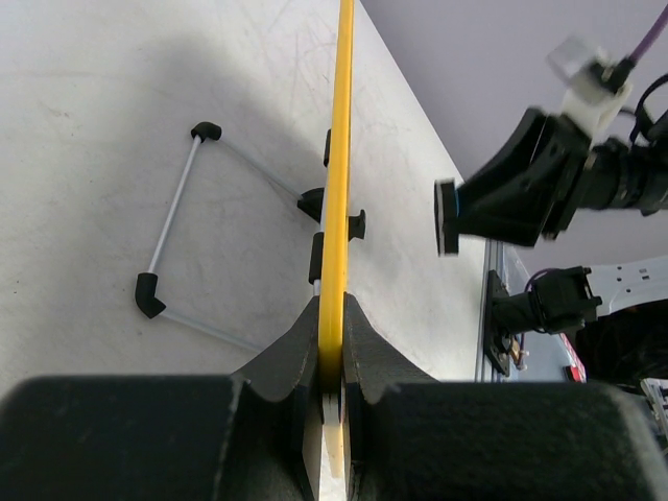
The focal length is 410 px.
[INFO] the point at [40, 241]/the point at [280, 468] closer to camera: the point at [280, 468]
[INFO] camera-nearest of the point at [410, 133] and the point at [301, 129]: the point at [301, 129]
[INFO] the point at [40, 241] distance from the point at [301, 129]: 10.6 inches
